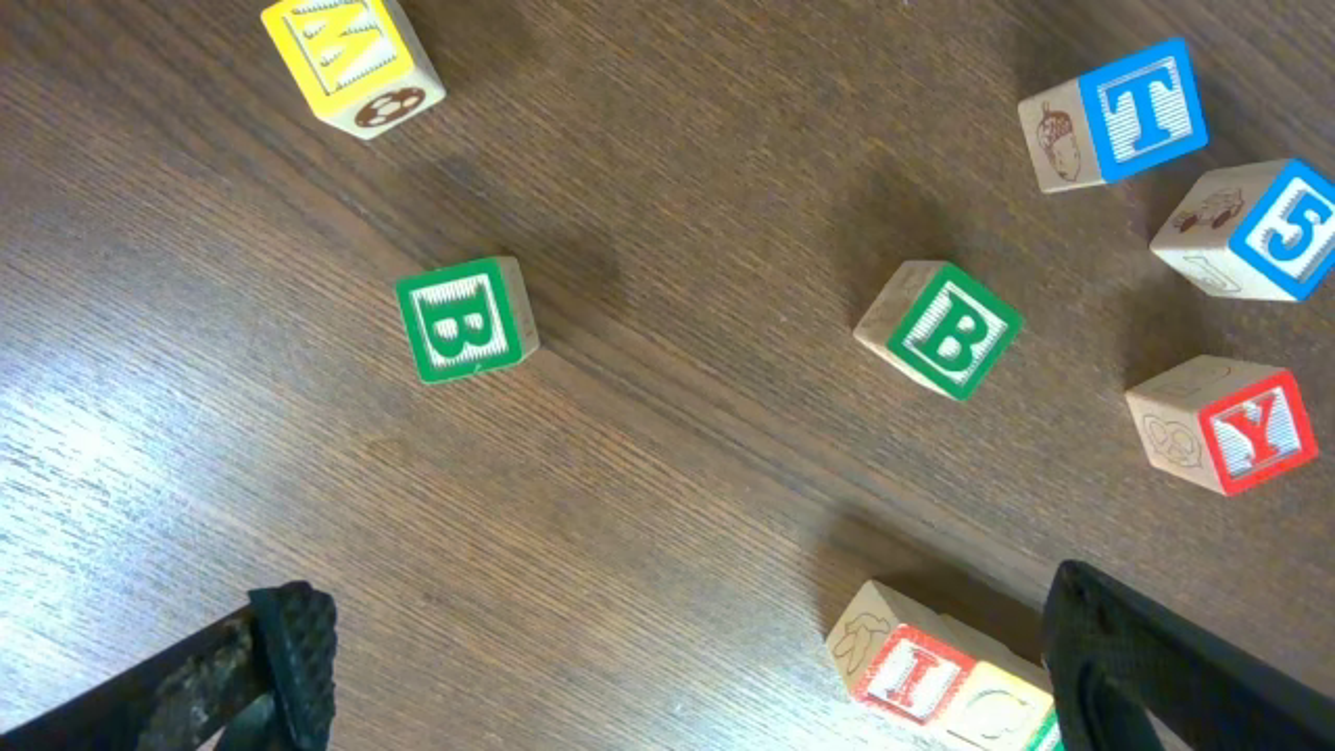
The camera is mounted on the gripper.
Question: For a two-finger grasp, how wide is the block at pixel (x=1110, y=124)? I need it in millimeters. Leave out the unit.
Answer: 30

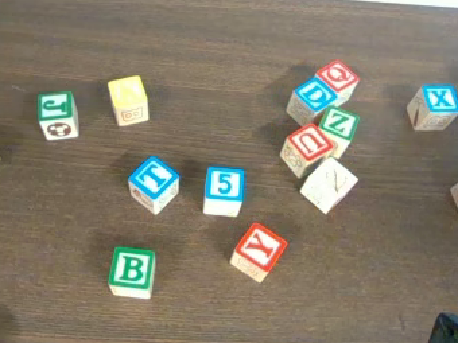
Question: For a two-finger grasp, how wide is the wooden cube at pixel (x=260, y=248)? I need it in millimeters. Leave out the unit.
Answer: 29

